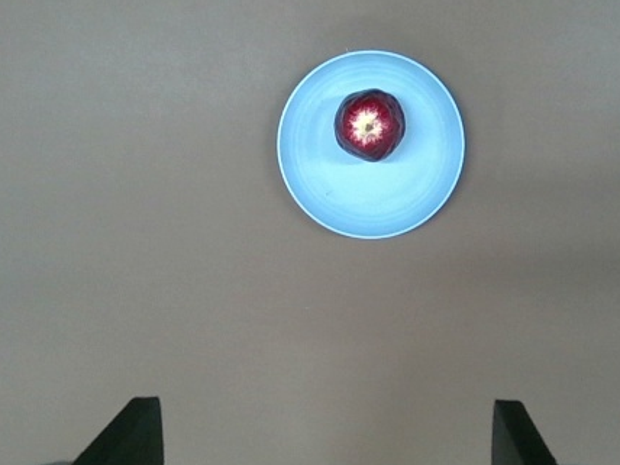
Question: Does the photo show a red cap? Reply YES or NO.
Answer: NO

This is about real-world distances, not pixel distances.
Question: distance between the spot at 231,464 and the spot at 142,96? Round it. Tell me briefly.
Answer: roughly 0.46 meters

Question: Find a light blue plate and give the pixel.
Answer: 331,187

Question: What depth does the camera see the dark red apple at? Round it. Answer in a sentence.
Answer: The camera is 0.53 meters from the dark red apple.

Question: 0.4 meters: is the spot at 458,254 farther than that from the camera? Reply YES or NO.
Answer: YES

